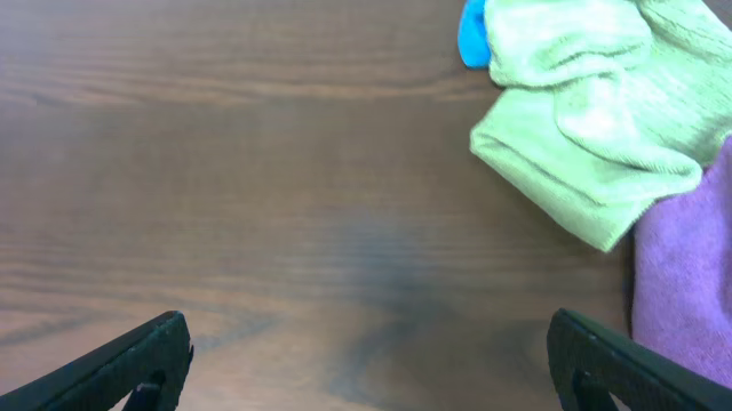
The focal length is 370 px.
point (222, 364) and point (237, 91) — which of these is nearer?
point (222, 364)

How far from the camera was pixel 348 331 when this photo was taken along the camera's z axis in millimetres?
213

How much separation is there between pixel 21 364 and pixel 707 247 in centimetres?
38.1

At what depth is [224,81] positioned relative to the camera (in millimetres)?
324

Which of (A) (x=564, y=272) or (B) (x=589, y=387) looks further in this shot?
(A) (x=564, y=272)

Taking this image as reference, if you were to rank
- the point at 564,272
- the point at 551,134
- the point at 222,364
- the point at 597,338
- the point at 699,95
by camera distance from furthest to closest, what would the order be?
1. the point at 699,95
2. the point at 551,134
3. the point at 564,272
4. the point at 222,364
5. the point at 597,338

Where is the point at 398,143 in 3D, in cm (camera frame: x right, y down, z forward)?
(2.7, -4.6, 28.4)

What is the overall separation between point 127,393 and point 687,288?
245 mm

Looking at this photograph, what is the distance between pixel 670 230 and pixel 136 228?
1.091ft

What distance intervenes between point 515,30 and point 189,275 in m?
0.288

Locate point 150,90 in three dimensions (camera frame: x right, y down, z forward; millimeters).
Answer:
(-185, -99, 321)

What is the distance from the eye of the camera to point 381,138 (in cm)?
28.7

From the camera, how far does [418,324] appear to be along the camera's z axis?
0.703 ft

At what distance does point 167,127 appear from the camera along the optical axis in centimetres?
29.9

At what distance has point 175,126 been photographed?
0.981ft

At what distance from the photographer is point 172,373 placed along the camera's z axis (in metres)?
0.088

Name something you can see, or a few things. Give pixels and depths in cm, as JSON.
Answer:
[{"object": "green cloth", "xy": [595, 136], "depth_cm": 24.8}, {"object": "violet cloth", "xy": [686, 284], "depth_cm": 19.1}]

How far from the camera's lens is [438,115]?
11.70 inches
